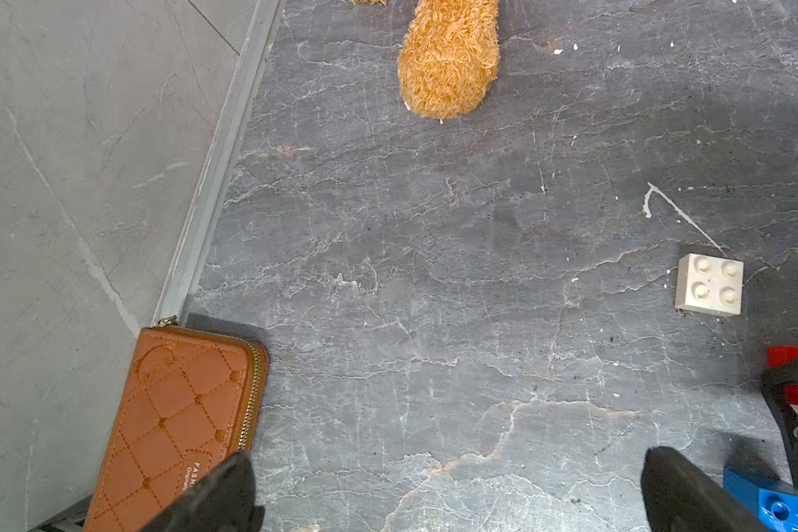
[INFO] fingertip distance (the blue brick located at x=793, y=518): 215 mm.
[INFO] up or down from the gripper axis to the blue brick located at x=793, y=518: Down.
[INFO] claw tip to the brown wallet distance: 263 mm.
